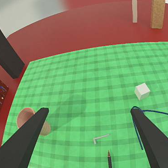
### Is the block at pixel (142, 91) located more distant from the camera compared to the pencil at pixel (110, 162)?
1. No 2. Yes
2

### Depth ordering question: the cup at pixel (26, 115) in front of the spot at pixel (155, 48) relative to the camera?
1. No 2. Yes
2

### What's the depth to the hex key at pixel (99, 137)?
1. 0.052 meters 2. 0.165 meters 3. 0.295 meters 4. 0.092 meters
3

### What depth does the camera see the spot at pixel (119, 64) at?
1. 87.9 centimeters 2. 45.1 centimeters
2

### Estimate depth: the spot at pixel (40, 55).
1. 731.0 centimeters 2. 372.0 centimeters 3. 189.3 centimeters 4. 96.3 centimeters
3

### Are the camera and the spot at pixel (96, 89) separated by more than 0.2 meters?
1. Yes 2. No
1

